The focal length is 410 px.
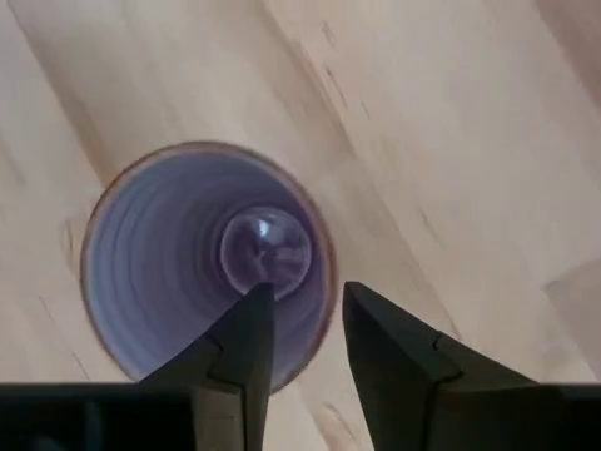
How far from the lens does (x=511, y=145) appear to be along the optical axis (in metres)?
0.212

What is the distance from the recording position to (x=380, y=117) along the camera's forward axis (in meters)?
0.221

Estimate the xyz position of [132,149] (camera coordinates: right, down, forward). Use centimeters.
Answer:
(-10.1, -4.5, 23.9)

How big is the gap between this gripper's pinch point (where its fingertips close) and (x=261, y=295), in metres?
0.019

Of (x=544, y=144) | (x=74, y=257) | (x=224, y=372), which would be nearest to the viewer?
(x=224, y=372)

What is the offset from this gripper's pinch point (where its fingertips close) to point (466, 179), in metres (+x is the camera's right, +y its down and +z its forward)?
(0.081, -0.043, 0.106)

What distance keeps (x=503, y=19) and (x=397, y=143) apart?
0.263ft

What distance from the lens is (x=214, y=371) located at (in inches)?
2.37

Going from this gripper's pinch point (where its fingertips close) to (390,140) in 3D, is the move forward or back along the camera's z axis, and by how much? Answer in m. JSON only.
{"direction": "forward", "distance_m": 0.111}

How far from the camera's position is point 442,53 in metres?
0.216

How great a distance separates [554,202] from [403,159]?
0.076m

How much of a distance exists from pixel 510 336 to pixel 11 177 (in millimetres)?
308

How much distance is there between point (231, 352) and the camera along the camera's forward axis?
67 millimetres

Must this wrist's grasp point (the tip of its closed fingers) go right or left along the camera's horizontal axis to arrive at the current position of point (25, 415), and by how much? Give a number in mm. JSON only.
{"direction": "left", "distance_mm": 28}

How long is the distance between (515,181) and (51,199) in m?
0.267

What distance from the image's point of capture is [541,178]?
21.1cm

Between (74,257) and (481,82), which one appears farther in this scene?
(74,257)

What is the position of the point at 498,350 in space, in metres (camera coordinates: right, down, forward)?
(0.101, 0.064, 0.214)

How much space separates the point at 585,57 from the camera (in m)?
0.208

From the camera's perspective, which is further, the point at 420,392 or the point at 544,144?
the point at 544,144

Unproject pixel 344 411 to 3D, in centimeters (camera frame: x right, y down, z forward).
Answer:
(2.4, 10.2, 22.5)

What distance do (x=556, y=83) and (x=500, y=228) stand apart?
0.077m

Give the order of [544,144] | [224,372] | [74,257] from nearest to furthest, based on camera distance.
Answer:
[224,372] < [544,144] < [74,257]

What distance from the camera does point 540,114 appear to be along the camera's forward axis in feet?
0.690

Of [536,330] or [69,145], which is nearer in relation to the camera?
[536,330]

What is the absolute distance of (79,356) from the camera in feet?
0.805

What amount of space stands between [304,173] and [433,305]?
98 millimetres
